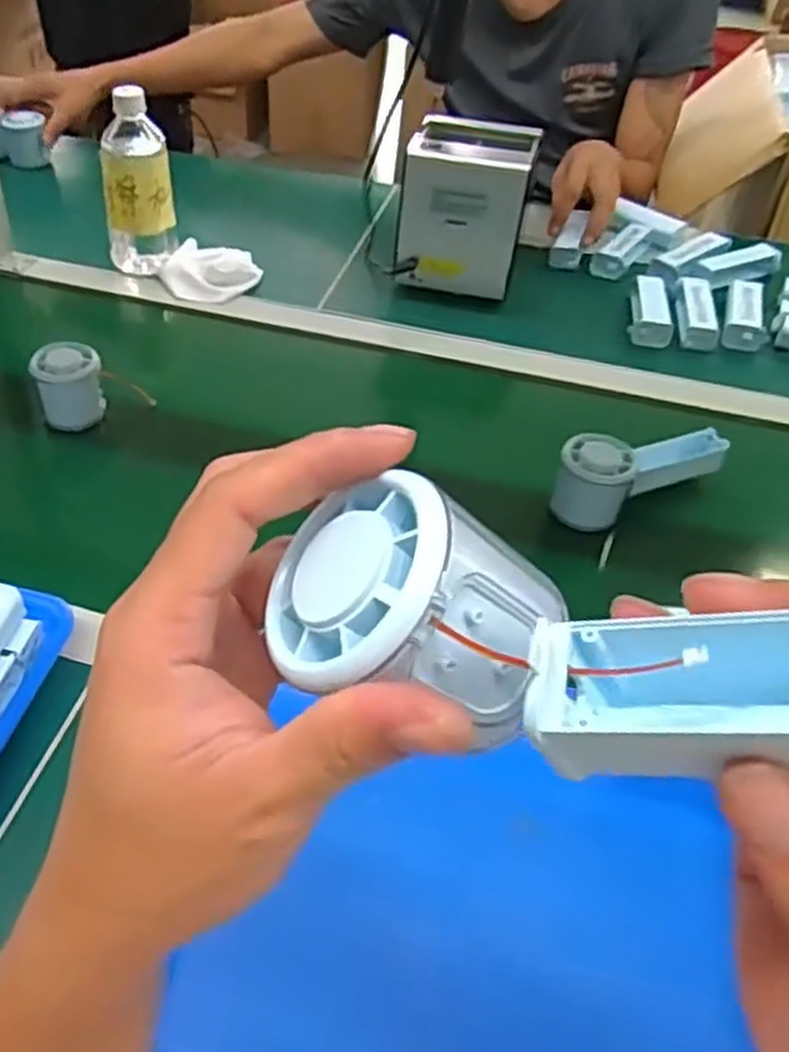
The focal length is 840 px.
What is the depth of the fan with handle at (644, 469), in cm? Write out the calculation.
Opposite edges: (556, 473), (722, 466)
Actual size: about 13.6 cm
Size in the image = sqrt((722 - 556)^2 + (473 - 466)^2) = 166 px
Depth = focal length * actual size / size in the image = 840 * 13.6 / 166 = 68.8 cm
